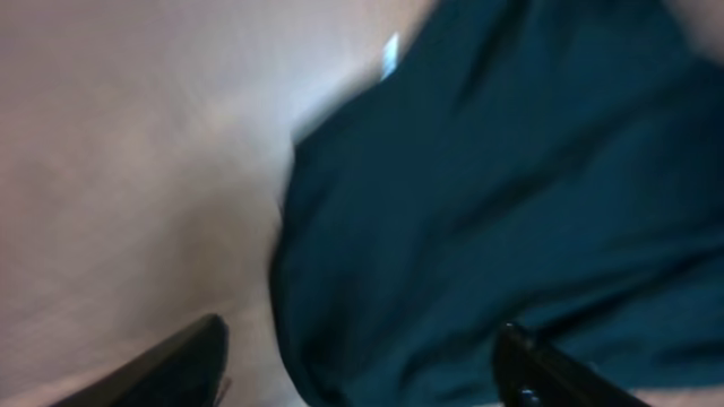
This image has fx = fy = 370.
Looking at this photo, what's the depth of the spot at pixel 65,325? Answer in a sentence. From the viewpoint of this photo, the spot at pixel 65,325 is 21.5 cm away.
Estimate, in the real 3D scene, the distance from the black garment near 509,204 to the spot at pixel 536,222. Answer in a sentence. The 3D distance between the black garment near 509,204 and the spot at pixel 536,222 comes to 2.8 cm.
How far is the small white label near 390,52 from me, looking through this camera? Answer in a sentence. The small white label near 390,52 sits 24.8 cm from the camera.
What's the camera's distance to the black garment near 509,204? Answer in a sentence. The camera depth at the black garment near 509,204 is 27.3 cm.
